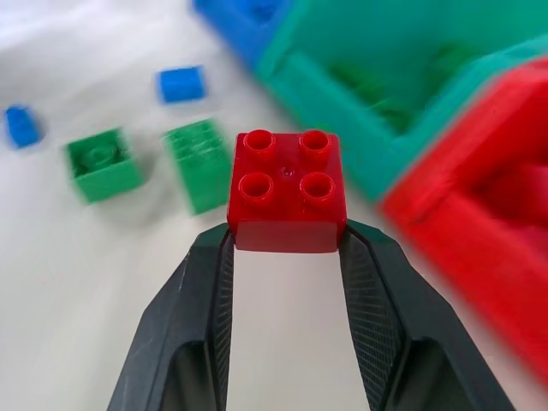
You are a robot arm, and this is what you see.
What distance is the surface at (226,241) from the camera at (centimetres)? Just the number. 8.8
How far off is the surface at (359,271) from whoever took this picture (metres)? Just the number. 0.081
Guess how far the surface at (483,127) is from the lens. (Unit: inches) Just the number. 5.0
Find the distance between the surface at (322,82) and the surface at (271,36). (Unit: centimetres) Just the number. 5.2
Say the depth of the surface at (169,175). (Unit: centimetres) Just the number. 20.4
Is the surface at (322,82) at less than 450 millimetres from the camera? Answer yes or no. yes
